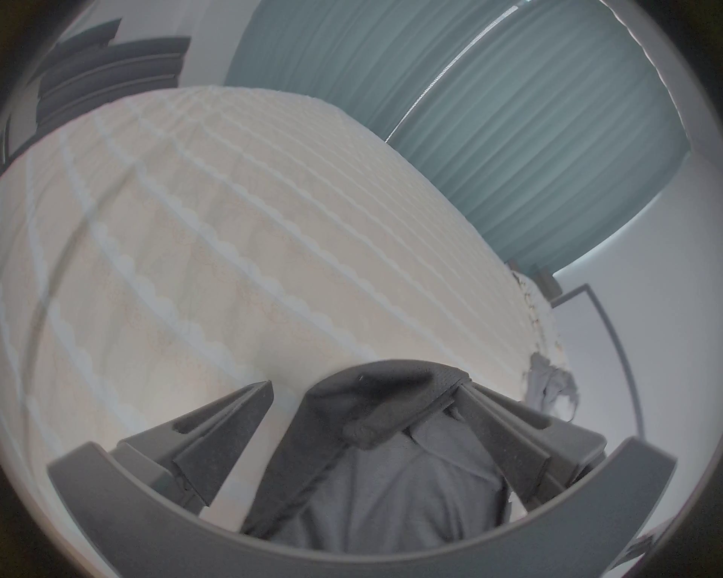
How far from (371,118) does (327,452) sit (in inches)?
61.68

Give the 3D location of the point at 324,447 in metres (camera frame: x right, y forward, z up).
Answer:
(-0.027, 0.120, -0.119)

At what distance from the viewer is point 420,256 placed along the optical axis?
37.2 centimetres

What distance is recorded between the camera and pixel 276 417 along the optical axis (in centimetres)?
12.1

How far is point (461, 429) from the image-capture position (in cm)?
20.8

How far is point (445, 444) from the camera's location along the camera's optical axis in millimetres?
181

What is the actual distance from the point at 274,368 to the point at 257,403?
2.61 inches

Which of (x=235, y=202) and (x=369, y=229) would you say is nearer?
(x=235, y=202)

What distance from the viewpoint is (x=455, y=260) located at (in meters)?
0.495

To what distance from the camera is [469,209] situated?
124.4 cm

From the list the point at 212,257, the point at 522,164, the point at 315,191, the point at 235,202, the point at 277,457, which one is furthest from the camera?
the point at 522,164

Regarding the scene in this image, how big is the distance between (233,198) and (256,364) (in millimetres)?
184

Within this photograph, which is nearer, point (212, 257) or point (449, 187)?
point (212, 257)

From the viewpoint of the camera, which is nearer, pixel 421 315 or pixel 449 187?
pixel 421 315

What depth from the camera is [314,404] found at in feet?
0.445

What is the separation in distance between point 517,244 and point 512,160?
64.1cm

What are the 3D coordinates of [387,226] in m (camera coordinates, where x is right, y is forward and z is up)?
(0.049, 0.354, 0.116)

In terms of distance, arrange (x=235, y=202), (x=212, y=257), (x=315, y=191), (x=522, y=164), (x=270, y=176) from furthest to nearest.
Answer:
(x=522, y=164), (x=315, y=191), (x=270, y=176), (x=235, y=202), (x=212, y=257)

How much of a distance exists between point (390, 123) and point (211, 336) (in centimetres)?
147.6

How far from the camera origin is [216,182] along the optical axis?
18.4cm

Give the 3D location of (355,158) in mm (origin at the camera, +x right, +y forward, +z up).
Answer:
(-15, 471, 353)

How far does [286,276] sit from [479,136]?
1451 millimetres

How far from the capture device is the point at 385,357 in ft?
0.675
